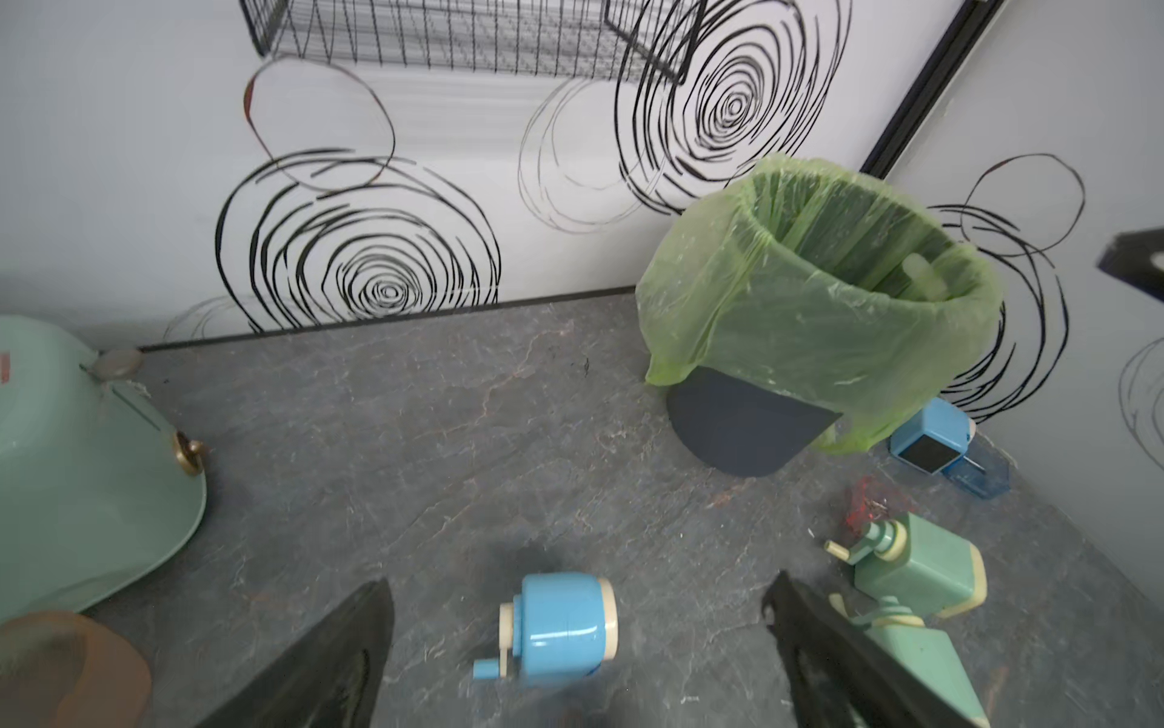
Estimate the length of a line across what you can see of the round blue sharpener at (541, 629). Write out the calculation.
Actual span ≈ 8.1 cm
Edges: (498, 629), (618, 629)
Span in pixels = 618 − 498 = 120 px
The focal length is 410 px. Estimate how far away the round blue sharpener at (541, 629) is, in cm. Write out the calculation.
Depth = focal length × actual span / span in pixels = 410 × 8.1 / 120 = 27.7 cm
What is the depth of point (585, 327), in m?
0.57
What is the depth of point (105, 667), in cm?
23.9
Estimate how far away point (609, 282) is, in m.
0.66
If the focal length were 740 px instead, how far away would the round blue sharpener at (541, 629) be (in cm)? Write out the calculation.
Depth = focal length × actual span / span in pixels = 740 × 8.1 / 120 = 50.0 cm
